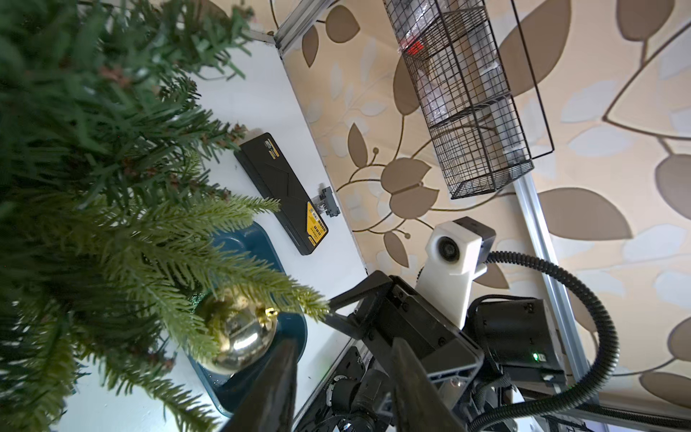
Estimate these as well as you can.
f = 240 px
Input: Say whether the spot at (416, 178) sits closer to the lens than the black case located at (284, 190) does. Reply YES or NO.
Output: NO
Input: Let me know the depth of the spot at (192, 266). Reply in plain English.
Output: I'd estimate 12.3 cm.
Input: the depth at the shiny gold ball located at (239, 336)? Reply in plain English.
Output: Roughly 15.3 cm from the viewpoint.
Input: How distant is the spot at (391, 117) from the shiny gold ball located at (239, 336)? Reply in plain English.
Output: Roughly 55.3 cm.
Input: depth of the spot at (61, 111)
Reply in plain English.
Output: The spot at (61, 111) sits about 6.2 cm away.
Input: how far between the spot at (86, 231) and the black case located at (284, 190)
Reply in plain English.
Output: It's about 40.4 cm.
